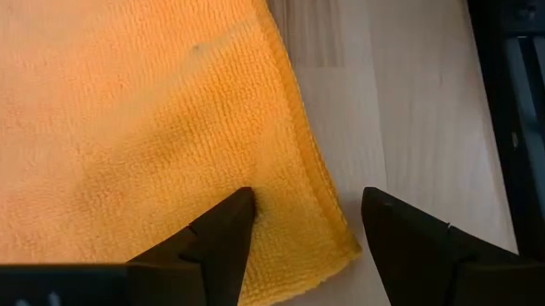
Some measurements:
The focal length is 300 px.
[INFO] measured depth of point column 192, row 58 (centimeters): 11
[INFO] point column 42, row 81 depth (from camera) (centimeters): 11
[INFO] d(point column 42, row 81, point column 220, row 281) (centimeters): 11
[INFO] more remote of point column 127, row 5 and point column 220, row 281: point column 127, row 5
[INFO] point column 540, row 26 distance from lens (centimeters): 11
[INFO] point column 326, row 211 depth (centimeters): 10
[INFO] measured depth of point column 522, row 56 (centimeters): 11
